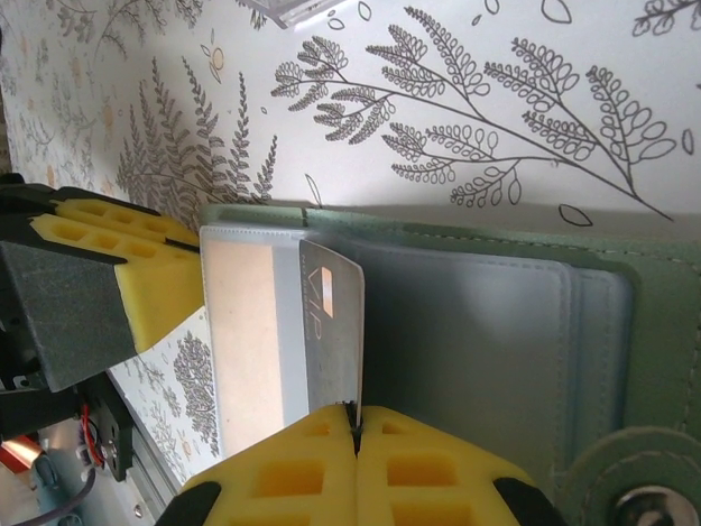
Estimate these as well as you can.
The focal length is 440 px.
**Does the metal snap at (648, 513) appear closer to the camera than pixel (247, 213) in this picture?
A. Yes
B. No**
A

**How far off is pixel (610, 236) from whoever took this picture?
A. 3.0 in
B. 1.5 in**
A

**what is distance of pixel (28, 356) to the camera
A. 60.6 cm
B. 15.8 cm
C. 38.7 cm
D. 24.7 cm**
B

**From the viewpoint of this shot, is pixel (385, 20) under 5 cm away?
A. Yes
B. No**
B

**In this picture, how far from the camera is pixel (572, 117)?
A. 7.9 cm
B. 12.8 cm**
A

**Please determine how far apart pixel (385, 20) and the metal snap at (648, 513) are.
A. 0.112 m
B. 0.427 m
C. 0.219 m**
A

